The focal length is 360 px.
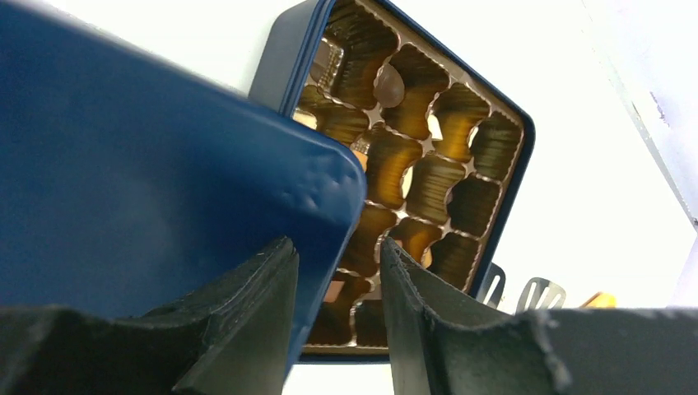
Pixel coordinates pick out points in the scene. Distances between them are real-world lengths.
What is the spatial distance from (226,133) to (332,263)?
0.234ft

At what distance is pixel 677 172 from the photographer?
0.614 metres

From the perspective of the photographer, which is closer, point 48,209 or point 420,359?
point 420,359

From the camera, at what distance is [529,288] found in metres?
0.419

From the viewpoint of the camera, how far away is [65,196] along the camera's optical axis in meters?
0.107

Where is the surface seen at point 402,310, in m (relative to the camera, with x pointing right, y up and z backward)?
(0.013, -0.026, -0.084)

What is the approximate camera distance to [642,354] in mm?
30

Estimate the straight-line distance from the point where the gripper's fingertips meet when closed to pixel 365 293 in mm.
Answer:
81

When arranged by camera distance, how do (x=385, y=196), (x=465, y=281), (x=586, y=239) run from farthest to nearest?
1. (x=586, y=239)
2. (x=465, y=281)
3. (x=385, y=196)

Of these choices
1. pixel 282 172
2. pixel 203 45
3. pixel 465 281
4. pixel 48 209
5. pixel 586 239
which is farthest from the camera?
pixel 586 239

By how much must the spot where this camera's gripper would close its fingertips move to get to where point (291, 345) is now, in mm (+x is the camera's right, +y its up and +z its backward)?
(-19, -46, -8)

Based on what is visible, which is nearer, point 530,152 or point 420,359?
point 420,359

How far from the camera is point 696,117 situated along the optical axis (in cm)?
47.7

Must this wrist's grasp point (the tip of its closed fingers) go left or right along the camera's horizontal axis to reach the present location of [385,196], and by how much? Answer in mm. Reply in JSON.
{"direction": "right", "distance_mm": 29}

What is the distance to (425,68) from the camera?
0.203 meters

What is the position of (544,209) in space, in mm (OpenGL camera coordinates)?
(220, -8, -394)

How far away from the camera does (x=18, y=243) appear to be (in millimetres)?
103

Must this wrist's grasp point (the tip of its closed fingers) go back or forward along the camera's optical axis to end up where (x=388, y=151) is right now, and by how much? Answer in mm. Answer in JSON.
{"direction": "forward", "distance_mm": 70}

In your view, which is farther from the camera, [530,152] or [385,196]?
[530,152]

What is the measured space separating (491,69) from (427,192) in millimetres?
137

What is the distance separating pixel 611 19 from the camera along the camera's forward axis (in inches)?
14.81

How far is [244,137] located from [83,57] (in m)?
0.051

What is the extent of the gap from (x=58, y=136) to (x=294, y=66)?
9.2cm

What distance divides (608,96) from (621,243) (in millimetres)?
255

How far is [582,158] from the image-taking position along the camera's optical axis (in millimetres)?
415

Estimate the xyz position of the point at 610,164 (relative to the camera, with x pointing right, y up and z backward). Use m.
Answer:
(0.345, 0.049, -0.461)

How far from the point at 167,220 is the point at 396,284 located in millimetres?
81
